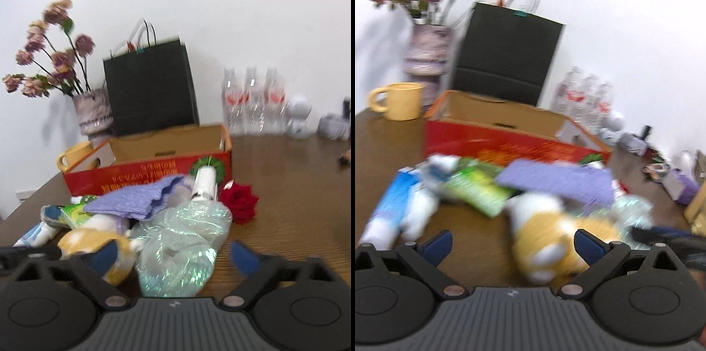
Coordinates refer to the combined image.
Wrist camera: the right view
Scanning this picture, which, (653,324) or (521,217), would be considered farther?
(521,217)

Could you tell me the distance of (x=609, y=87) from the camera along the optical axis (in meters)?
0.645

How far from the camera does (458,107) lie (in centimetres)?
44.9

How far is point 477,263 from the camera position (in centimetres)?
17.3

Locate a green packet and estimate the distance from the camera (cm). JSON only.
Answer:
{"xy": [481, 189], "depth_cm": 21.1}

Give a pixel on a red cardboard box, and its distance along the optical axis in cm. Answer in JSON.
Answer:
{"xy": [505, 140], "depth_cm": 29.1}

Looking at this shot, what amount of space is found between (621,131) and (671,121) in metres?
0.323

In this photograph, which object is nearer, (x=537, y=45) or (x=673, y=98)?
(x=537, y=45)

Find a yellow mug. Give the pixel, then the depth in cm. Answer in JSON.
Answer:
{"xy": [400, 101], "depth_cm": 35.1}

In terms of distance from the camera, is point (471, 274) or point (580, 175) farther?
point (580, 175)

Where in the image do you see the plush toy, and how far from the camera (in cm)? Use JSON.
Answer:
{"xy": [543, 238], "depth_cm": 15.8}

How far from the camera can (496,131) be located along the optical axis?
0.911 feet

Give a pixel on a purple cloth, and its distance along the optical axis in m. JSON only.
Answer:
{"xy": [556, 178], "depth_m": 0.241}

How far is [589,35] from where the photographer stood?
1.794 feet

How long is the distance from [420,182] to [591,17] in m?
0.713

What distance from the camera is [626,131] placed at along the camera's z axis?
31.38 inches

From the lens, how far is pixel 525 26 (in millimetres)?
425

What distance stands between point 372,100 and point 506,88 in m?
0.352

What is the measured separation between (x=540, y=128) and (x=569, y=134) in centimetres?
8.0

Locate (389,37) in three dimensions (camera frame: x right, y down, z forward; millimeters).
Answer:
(-443, -459, 419)

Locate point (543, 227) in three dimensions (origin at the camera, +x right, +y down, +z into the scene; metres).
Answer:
(0.011, 0.043, 0.166)

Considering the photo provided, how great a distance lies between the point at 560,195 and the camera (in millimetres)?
218
